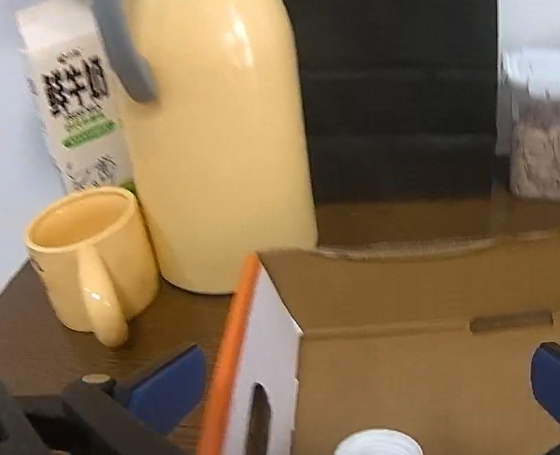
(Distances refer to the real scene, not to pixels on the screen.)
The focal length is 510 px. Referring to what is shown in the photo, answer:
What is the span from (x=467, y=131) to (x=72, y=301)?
0.363 metres

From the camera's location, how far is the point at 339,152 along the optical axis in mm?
474

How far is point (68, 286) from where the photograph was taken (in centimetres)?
34.6

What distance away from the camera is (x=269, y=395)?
256 mm

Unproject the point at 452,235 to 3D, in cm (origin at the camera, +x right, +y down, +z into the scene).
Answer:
(14.9, 0.7, 42.4)

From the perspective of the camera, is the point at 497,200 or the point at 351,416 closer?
the point at 351,416

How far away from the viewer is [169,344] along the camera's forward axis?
353 mm

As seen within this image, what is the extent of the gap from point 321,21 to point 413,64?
0.089 meters

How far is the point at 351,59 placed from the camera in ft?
1.424

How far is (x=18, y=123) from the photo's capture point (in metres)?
0.652

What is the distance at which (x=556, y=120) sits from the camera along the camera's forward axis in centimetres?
40.0

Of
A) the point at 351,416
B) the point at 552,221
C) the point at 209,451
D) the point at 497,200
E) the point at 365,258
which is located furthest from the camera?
the point at 497,200

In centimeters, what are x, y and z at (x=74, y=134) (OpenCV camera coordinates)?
(-19.0, -8.3, 43.8)

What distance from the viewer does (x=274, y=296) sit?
1.012 feet

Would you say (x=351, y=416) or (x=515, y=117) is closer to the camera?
(x=351, y=416)

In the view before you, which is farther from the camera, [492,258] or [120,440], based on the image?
[492,258]

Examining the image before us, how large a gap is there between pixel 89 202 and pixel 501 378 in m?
0.337

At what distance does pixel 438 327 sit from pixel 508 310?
1.93 inches

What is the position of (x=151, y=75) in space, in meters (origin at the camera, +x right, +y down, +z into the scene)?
(-0.081, -0.092, 0.300)

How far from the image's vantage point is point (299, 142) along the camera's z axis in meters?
0.385

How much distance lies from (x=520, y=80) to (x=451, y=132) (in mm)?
81

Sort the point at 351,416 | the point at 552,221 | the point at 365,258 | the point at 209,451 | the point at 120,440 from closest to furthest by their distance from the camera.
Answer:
the point at 120,440
the point at 209,451
the point at 351,416
the point at 365,258
the point at 552,221

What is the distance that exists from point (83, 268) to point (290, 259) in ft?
0.458
